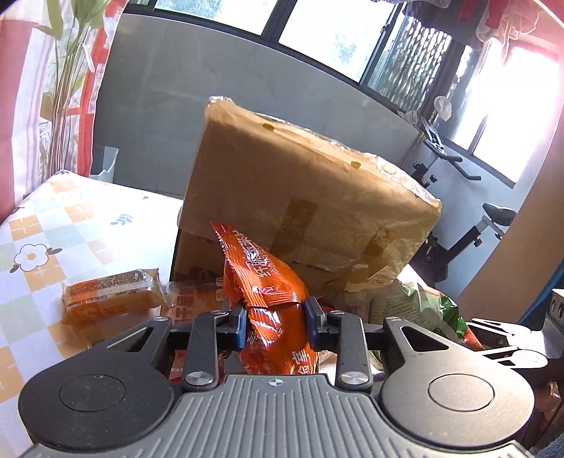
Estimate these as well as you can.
Estimate how far from the lens the small orange wrapped cake bar at (113,296) is.
(A) 0.062 meters (B) 0.117 meters (C) 0.221 meters (D) 0.033 meters
(C)

please estimate depth for point (83,189)
(A) 0.151 meters (B) 0.247 meters (C) 0.405 meters
(C)

What's the camera's distance to point (481,249)?
(A) 0.333 meters (B) 0.627 meters (C) 2.226 meters (D) 1.181 meters
(D)

hey which is further back, the crinkled orange foil snack bag at (268,292) or point (440,242)
(A) point (440,242) (B) the crinkled orange foil snack bag at (268,292)
(A)

I'd like the distance from the camera to point (367,167).
(A) 0.360 meters (B) 0.528 meters (C) 0.245 meters (D) 0.775 meters
(C)

Between point (367,167) and the small orange wrapped cake bar at (113,296), how far is it?
(A) 0.147 meters (B) 0.547 meters (C) 0.283 meters
(C)

Relative to the camera, is point (364,33) nearer than point (288,443)?
(A) Yes (B) No
(B)

